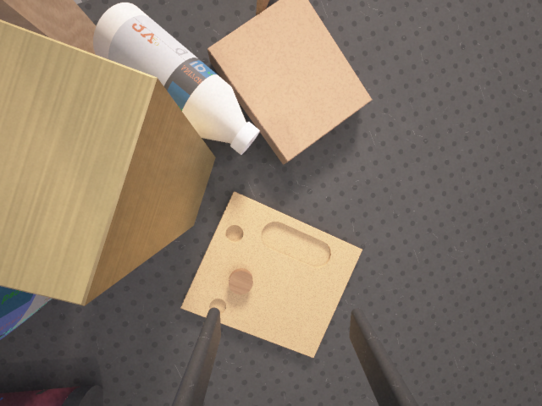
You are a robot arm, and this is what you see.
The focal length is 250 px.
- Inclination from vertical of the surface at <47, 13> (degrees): 0°
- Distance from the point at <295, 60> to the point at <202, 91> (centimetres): 10.3 cm
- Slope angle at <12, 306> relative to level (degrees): 87°
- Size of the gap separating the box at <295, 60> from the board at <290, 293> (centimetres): 5.0 cm
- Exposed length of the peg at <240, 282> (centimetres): 0.9 cm
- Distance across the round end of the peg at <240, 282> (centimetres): 2.6 cm
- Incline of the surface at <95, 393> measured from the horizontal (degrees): 90°
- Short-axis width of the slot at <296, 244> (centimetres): 3.1 cm
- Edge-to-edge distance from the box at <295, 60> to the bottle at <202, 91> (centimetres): 0.4 cm
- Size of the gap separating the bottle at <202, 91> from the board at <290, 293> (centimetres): 4.1 cm
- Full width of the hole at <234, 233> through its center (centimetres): 1.9 cm
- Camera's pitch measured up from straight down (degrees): 8°
